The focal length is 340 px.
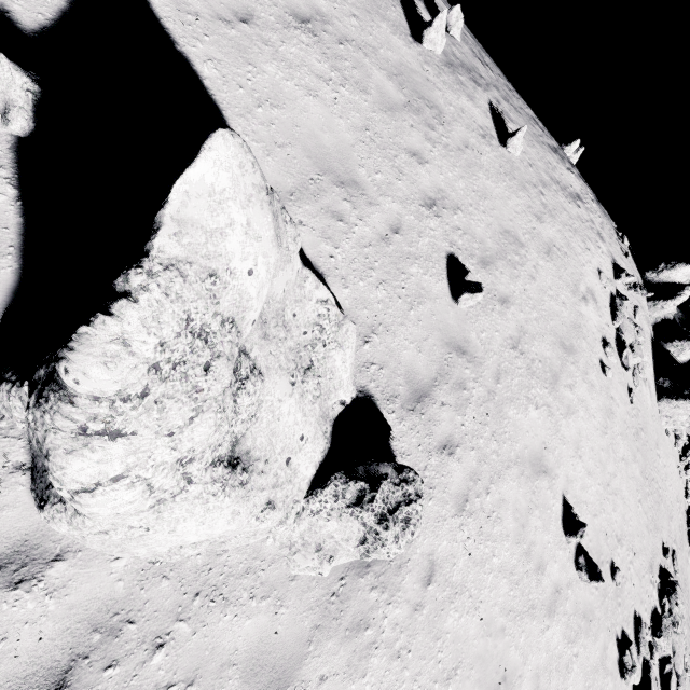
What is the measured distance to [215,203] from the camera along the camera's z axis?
2.11 m

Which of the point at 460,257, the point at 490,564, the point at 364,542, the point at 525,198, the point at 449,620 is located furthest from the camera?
the point at 525,198

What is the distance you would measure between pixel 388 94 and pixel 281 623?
949 cm

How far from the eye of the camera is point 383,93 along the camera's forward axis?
7348 mm

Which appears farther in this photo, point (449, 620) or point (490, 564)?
point (490, 564)

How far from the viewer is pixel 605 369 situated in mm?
12586

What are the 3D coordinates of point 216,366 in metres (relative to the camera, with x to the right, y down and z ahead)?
(-0.91, 0.15, 2.45)

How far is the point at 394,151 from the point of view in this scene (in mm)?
7109

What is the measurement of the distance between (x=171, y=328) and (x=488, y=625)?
7.59 m

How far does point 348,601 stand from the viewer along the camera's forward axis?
464cm

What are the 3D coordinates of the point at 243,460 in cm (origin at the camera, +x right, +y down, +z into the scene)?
(-99, 112, 334)

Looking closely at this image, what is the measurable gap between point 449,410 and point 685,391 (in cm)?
2062

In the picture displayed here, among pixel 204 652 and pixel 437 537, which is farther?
pixel 437 537

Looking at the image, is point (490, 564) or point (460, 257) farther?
point (460, 257)

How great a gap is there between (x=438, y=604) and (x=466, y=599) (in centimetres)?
76

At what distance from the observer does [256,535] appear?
152 inches

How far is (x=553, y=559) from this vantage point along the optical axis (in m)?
8.16

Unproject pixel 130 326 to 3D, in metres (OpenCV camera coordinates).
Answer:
(-1.16, -0.10, 1.87)

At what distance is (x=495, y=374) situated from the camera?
7.91 m

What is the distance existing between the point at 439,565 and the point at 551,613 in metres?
4.27

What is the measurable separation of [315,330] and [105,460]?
8.99 feet

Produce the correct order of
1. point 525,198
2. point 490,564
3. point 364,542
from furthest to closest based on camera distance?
point 525,198, point 490,564, point 364,542

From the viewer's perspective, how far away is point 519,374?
28.1 feet
